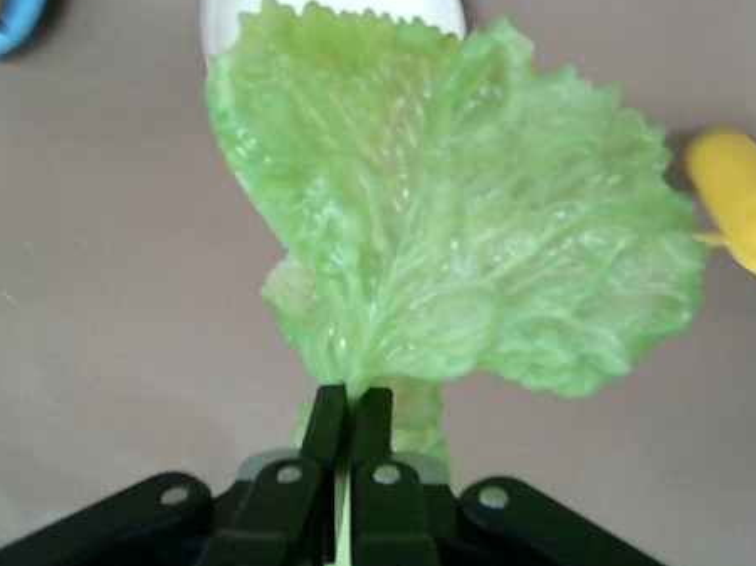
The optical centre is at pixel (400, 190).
1. What is the camera-relative position of the crinkled green lettuce leaf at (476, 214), in m, with the axes x right, y down, z forward?
0.017, 0.005, 0.144
